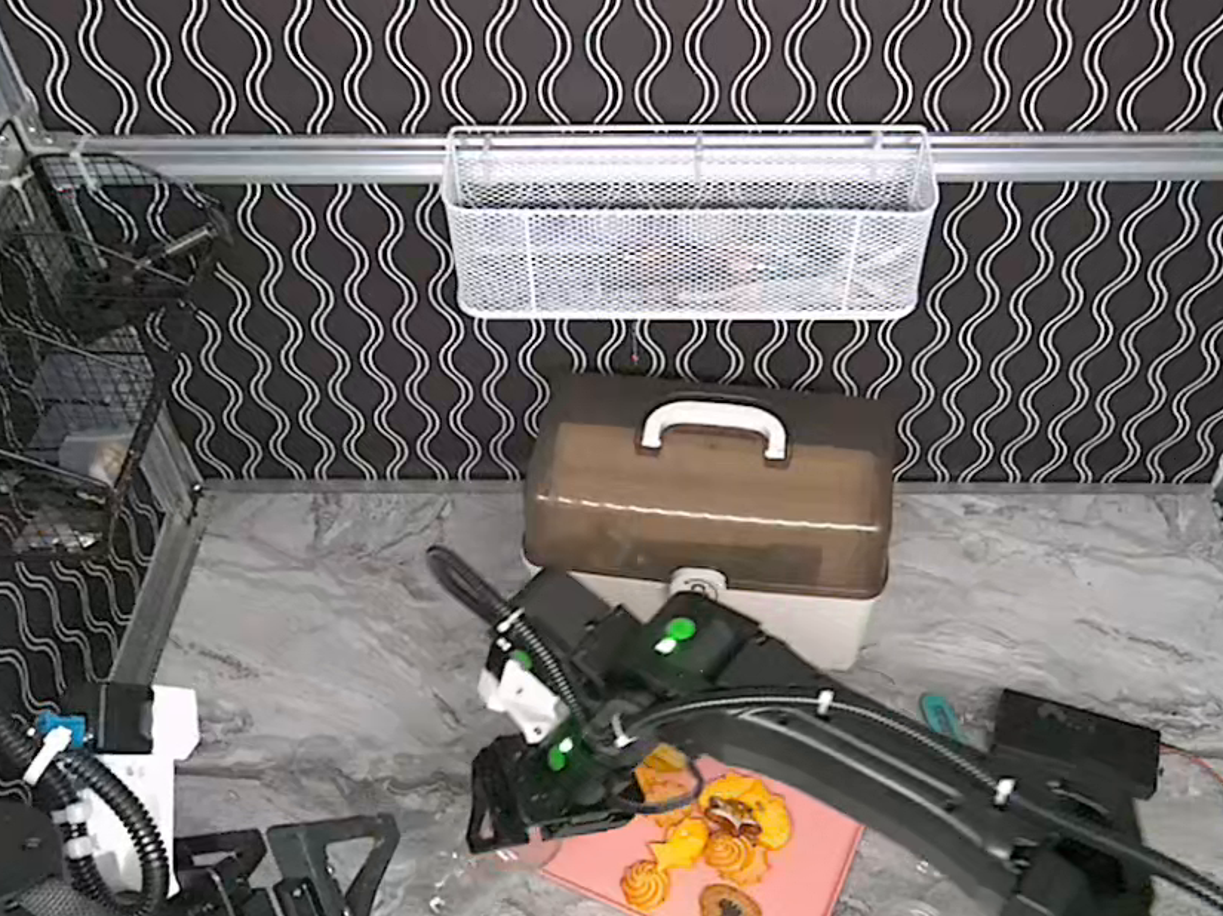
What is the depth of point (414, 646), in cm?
109.4
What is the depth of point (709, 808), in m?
0.95
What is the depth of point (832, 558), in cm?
102.6
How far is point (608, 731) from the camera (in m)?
0.60
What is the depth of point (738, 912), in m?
0.91
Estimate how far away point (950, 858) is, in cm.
54.2
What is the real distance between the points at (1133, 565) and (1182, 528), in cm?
8.4
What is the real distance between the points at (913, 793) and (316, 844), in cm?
28.0
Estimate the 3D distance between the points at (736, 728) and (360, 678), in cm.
59.8
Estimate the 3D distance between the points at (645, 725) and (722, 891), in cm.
38.6
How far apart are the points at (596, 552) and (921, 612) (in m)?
0.34
